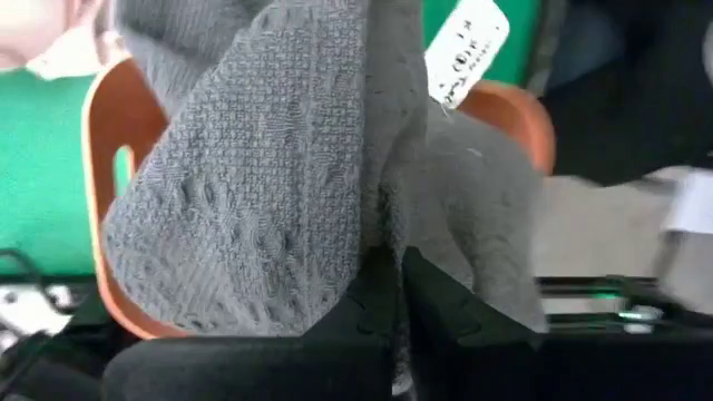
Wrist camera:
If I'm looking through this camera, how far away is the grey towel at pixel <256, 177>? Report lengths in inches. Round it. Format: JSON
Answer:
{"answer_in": 4}
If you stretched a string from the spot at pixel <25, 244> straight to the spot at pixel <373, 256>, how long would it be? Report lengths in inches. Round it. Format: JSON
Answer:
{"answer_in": 14}
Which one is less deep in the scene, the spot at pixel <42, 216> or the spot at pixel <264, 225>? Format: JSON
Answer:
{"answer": "spot at pixel <264, 225>"}
